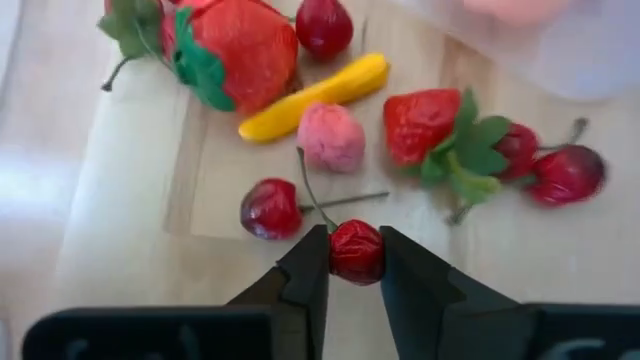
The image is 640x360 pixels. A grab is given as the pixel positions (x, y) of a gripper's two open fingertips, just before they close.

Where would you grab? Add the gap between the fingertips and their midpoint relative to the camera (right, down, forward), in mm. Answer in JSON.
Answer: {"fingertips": [[453, 234], [497, 100]], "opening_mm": 55, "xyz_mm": [58, -7, 121]}

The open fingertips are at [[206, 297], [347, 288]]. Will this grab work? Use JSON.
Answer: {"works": false, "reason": "misses"}

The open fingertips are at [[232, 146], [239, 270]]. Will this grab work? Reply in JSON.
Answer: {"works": false, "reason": "slips"}

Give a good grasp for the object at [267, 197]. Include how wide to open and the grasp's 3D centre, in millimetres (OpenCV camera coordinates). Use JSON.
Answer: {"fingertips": [[208, 220], [345, 201]], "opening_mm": 55, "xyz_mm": [-19, 11, 128]}

